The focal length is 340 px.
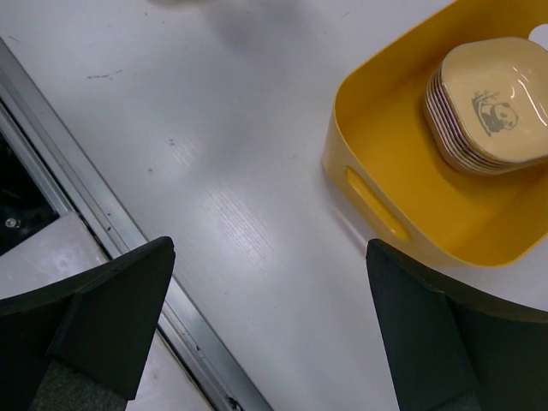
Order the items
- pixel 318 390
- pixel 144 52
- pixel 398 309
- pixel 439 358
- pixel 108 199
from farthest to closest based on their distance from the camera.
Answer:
1. pixel 144 52
2. pixel 108 199
3. pixel 318 390
4. pixel 398 309
5. pixel 439 358

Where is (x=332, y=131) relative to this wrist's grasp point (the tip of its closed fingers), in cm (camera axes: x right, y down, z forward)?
(5.0, -8.1, 14.3)

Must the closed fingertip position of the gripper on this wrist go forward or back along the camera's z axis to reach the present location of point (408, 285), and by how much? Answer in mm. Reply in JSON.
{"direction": "back", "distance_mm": 49}

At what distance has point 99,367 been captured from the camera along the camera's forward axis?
91 mm

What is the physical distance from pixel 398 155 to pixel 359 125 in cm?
5.9

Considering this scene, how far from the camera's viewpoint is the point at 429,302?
8.6 cm

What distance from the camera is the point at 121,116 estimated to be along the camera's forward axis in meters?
0.391

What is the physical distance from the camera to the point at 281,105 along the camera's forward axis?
0.411m

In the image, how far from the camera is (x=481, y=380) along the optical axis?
0.211ft

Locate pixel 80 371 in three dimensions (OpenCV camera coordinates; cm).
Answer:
(-5.0, 4.1, 8.2)

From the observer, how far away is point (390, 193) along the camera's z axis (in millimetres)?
387

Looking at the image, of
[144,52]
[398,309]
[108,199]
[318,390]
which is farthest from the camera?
[144,52]

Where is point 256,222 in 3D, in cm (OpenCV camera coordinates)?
(-2.7, 2.1, 36.8)

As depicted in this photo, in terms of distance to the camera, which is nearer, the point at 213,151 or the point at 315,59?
the point at 213,151

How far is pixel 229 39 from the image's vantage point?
17.08 inches

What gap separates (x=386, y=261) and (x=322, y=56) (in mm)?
381

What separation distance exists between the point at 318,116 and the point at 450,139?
15.1 cm

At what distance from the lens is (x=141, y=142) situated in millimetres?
384

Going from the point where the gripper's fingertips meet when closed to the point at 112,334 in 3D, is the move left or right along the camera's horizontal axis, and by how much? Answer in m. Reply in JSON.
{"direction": "left", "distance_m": 0.043}

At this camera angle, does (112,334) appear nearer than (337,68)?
Yes

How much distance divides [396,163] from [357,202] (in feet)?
0.291

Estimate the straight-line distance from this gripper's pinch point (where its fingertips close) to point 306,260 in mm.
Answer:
217

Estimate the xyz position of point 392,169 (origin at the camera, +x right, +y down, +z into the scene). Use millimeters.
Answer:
(131, -39, 396)

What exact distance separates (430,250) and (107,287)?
0.247m

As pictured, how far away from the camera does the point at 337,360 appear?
0.333 meters

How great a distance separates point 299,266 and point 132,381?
25.7 cm

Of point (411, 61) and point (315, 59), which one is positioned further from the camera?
point (315, 59)
